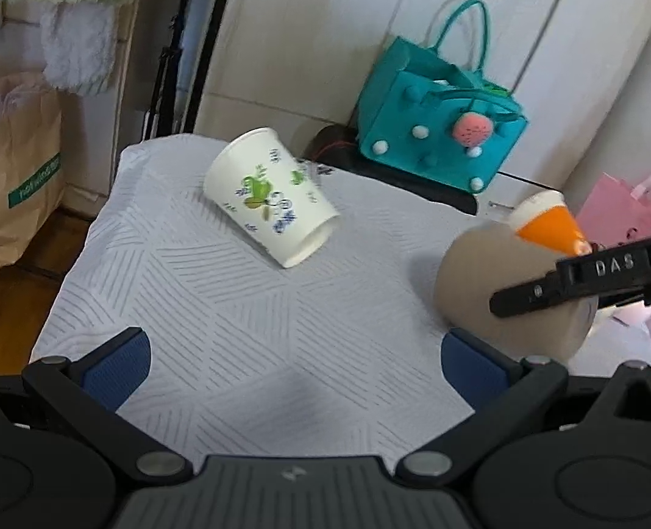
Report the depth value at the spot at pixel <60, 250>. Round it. 0.99 meters
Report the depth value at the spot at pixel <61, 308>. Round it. 0.22 meters
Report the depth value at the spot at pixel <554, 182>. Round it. 1.16 meters
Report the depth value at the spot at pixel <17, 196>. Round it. 0.73 meters
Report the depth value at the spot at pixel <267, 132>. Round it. 0.30 meters
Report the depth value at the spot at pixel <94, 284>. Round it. 0.24 meters
